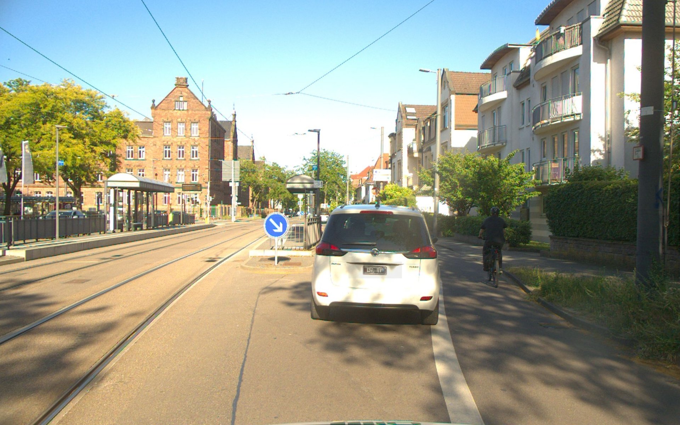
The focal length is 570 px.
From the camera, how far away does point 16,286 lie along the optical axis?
11.8 meters

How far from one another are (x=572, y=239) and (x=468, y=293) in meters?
7.90

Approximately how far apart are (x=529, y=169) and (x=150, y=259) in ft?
76.1

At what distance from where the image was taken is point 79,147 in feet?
169

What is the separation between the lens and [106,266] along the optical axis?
624 inches

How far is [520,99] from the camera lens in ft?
113

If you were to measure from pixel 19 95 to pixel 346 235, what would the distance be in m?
62.0

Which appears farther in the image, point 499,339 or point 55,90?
point 55,90

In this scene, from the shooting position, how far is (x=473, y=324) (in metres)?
8.21

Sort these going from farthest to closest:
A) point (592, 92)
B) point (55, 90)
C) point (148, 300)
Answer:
point (55, 90) → point (592, 92) → point (148, 300)

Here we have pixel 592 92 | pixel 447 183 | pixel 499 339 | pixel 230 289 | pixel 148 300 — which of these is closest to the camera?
pixel 499 339

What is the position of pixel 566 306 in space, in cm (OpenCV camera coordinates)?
(366, 154, 951)

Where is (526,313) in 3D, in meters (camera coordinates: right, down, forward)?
(2.95, 1.62, 9.32)

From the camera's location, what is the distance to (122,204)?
32.9 metres

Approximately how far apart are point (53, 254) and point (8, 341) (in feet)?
43.2

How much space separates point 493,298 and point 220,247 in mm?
15715

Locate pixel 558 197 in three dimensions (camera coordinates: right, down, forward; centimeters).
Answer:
(686, -36, 1840)

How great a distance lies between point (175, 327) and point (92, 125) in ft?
182

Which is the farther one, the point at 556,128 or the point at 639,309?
the point at 556,128

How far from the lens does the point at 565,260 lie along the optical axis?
1722 centimetres

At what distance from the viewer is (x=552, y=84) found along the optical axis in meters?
28.9

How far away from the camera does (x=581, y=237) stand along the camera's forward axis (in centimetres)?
1715

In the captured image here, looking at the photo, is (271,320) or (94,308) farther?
(94,308)
